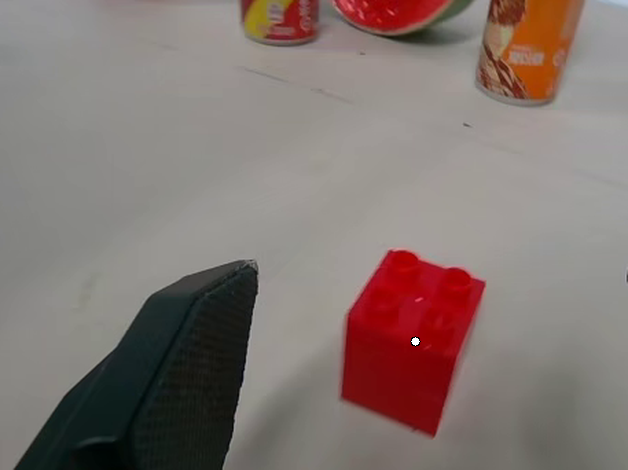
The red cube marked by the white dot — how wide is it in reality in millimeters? About 30 mm.
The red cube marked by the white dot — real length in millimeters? Around 46 mm long.
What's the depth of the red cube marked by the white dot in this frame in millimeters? Roughly 137 mm.
